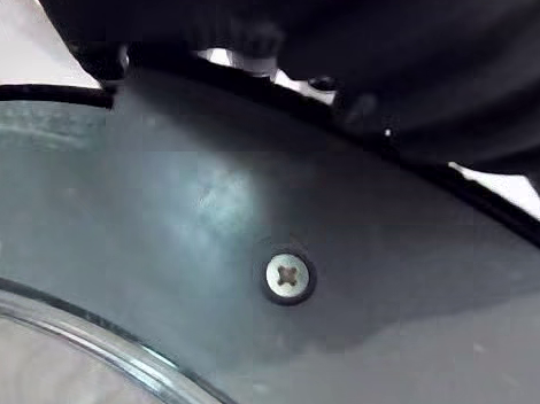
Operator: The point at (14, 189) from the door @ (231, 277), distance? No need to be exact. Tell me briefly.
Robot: Approximately 6 centimetres.
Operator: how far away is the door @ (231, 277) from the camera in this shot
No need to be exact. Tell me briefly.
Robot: Approximately 8 centimetres.
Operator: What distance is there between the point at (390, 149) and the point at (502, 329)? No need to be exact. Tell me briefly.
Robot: Roughly 4 centimetres in a straight line.
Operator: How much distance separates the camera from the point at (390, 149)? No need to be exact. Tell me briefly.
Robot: Looks like 8 centimetres.
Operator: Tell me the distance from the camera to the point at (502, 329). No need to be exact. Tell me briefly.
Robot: Close to 7 centimetres.
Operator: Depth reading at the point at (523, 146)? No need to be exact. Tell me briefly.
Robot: Roughly 5 centimetres.
